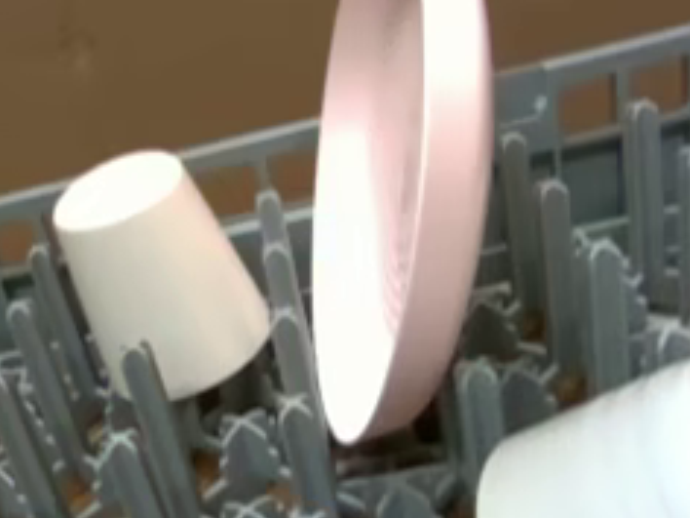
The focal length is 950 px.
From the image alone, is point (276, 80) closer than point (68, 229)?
No

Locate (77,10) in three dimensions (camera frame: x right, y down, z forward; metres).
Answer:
(-0.161, -0.151, 0.563)

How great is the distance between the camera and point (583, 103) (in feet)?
1.581

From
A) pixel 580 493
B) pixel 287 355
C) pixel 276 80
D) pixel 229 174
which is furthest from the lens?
pixel 276 80

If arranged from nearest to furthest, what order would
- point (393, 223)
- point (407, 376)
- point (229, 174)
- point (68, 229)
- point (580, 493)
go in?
1. point (580, 493)
2. point (407, 376)
3. point (68, 229)
4. point (393, 223)
5. point (229, 174)

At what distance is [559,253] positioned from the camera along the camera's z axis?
40.0 cm

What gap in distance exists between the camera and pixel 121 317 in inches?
14.59

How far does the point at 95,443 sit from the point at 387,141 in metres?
0.190

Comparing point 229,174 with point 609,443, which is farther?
point 229,174

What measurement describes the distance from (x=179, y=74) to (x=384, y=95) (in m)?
0.213

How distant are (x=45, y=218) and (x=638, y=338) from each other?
0.901 ft

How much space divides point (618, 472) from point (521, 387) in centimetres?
18.8

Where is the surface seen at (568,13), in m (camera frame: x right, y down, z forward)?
(0.122, -0.139, 0.587)

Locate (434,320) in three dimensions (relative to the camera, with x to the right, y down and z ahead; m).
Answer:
(0.023, 0.017, 0.270)

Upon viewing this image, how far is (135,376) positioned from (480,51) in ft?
0.526

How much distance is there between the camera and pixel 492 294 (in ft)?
1.510

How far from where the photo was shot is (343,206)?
1.404 feet

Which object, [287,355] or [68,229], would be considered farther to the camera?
[68,229]

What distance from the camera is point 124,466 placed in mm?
286

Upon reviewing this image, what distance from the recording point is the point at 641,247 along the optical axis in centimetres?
45.3

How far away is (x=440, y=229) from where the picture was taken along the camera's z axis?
0.852 ft

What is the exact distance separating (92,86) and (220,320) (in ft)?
0.873

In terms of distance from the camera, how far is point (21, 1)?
55.7cm
